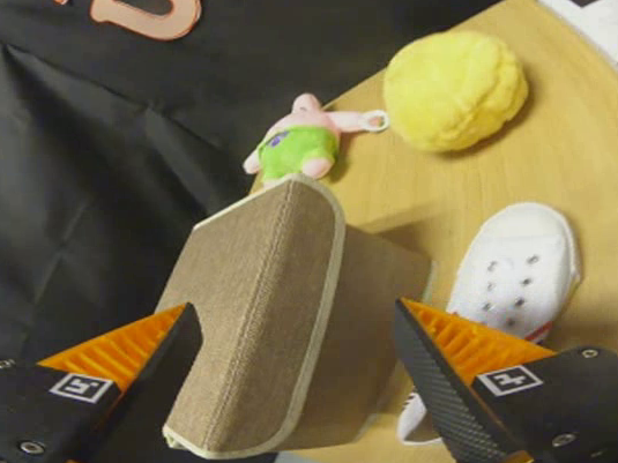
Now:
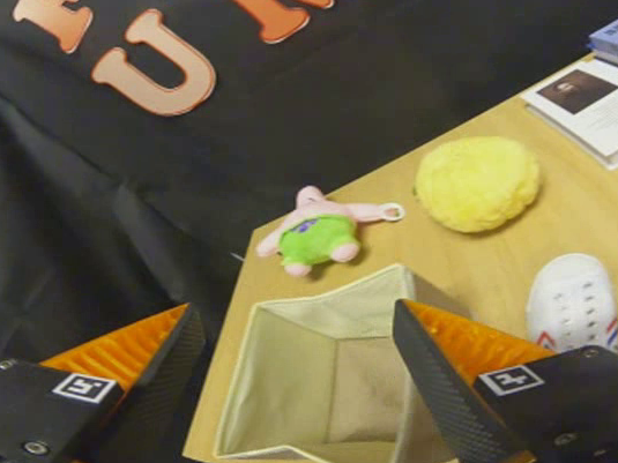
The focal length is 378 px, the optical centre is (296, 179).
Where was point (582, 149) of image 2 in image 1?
[594, 52]
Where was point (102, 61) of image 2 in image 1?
[94, 3]
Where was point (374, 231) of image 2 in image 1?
[358, 143]
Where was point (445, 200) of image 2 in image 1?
[398, 111]
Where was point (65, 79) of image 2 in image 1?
[71, 23]
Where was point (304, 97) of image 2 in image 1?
[293, 2]
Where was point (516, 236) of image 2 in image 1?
[491, 158]
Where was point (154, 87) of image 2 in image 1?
[148, 16]
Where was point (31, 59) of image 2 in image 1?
[36, 14]
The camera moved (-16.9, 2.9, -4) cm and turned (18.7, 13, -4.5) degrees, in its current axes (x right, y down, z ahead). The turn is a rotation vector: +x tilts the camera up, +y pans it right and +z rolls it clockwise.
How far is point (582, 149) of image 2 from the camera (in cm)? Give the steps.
Same point in image 1: (594, 52)
Lens distortion: too large to triangulate
Depth by eye ≈ 42.9 cm
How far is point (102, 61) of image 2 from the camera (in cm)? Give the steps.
Same point in image 1: (94, 3)
Lens distortion: too large to triangulate
Depth by eye ≈ 77.1 cm
